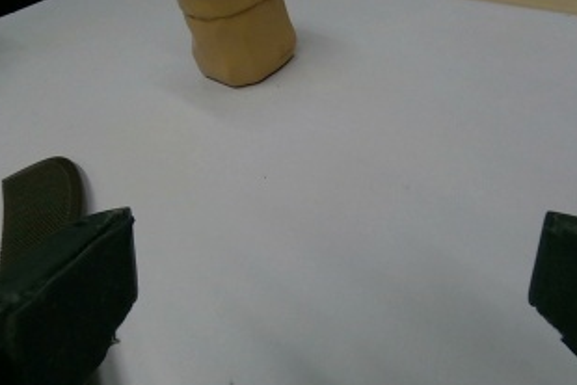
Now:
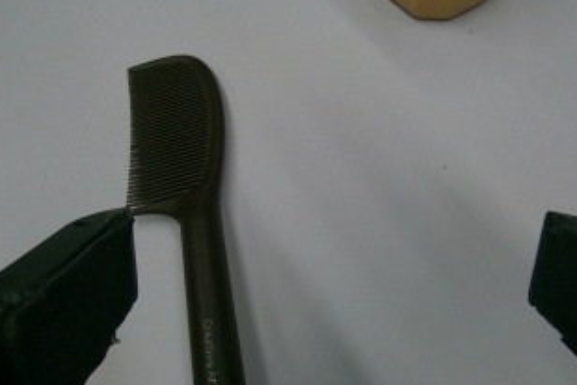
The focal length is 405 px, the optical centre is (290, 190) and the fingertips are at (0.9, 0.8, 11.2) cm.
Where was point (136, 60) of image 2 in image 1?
[11, 170]
